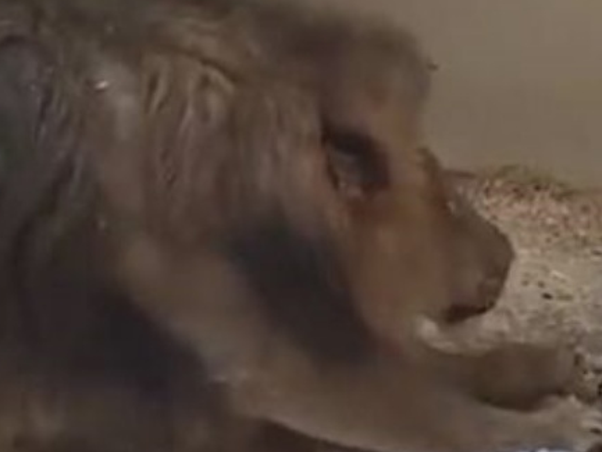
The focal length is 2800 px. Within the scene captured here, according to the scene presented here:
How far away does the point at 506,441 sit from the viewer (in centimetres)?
287

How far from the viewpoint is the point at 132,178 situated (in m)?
2.76

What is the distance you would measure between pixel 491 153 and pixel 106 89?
1.50m

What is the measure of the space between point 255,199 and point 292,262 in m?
0.07

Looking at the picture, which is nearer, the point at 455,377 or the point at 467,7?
the point at 455,377

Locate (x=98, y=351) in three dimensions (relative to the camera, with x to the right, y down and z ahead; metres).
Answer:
(-0.20, 0.12, 2.78)

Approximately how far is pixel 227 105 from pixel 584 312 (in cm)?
82

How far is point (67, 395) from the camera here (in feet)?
9.24

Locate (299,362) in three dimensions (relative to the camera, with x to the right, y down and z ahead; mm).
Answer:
(-1, 135, 2782)

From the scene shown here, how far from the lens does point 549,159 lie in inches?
163

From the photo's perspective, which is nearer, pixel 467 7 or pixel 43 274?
pixel 43 274

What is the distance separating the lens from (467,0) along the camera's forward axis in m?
4.18

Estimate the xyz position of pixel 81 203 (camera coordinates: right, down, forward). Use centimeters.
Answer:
(-22, -2, 275)

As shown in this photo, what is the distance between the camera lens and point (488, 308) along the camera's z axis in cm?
307

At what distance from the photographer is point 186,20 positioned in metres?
2.89

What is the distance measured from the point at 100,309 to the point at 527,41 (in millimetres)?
1503

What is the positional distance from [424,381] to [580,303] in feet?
2.15

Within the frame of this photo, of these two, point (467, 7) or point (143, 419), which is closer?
point (143, 419)

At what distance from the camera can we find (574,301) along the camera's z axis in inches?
137

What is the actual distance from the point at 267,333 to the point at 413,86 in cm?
35

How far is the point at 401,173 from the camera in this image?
2.90 meters
